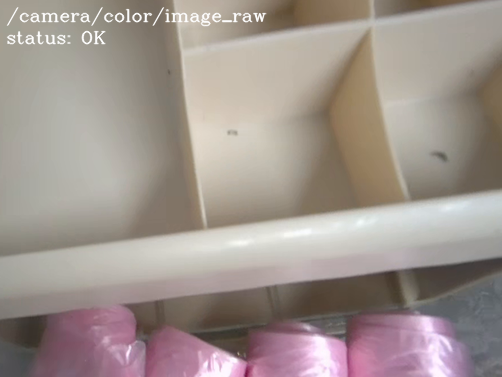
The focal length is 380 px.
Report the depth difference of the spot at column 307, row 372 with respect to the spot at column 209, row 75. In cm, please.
2 cm
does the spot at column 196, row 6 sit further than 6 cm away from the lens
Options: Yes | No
Yes
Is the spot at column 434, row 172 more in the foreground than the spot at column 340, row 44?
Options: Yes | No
No
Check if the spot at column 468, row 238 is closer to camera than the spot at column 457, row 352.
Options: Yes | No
Yes
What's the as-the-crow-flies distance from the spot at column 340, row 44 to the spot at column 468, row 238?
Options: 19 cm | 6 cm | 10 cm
6 cm
